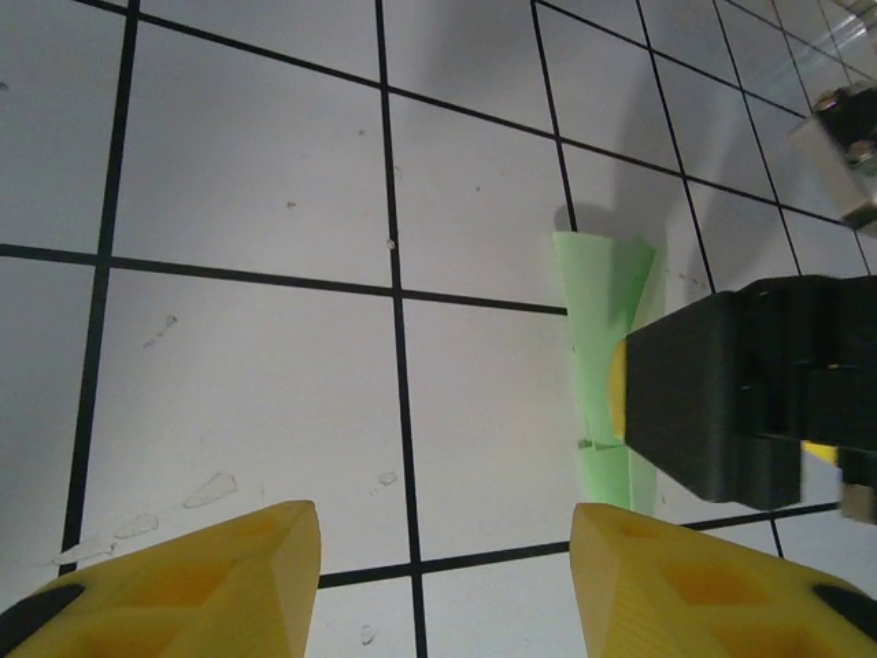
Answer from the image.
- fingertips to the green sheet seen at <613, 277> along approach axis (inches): 7.5
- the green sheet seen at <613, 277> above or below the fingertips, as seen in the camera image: above
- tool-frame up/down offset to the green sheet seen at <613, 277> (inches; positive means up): -1.0
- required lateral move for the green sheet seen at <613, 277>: right
